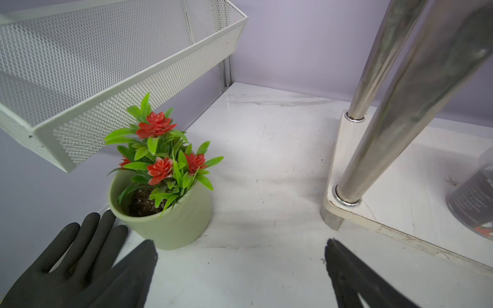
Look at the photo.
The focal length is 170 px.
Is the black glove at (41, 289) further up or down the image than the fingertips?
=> The black glove at (41, 289) is further down in the image.
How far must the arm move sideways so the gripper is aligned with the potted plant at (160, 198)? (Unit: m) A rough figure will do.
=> Roughly 0.08 metres left for the potted plant at (160, 198).
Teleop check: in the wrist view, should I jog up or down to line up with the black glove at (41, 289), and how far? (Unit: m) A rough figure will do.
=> Looks like 0.12 metres down.
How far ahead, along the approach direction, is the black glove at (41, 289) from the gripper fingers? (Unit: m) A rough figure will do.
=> 0.04 metres from the fingertips.
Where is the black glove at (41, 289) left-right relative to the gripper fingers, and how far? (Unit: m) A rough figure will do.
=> Probably 0.22 metres left.
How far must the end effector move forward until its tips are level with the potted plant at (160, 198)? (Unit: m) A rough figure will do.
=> The potted plant at (160, 198): 0.06 metres.
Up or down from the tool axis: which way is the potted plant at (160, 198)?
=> In the tool frame, the vertical direction toward the potted plant at (160, 198) is down.
